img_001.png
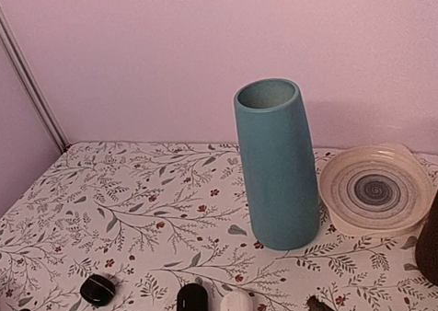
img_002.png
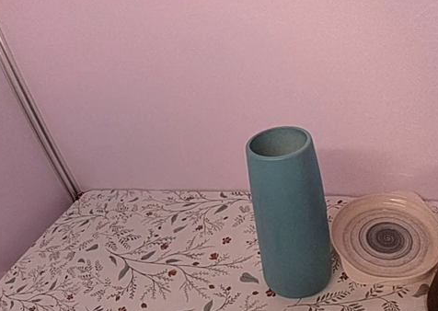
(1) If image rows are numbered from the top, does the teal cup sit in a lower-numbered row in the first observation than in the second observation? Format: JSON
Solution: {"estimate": "yes"}
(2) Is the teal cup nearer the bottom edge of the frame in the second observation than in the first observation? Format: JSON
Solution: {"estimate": "yes"}
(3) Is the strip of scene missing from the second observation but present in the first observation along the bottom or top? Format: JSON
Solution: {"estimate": "bottom"}
